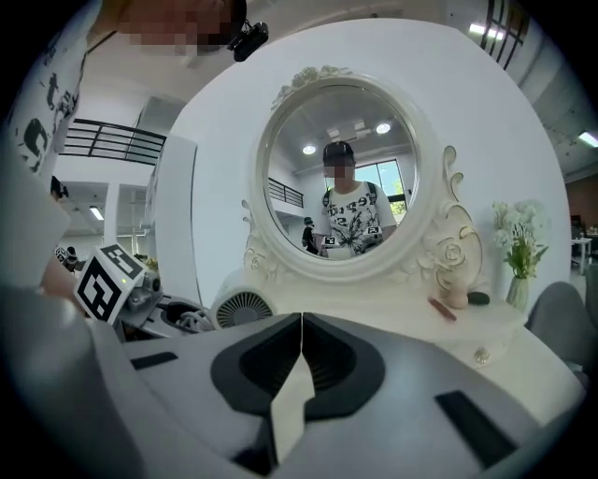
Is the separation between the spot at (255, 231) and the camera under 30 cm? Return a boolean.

false

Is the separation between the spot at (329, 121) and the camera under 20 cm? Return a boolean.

false

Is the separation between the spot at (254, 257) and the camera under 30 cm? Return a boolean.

false

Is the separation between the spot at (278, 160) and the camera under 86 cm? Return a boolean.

true

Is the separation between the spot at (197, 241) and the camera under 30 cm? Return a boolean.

false

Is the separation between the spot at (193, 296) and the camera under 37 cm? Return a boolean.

false

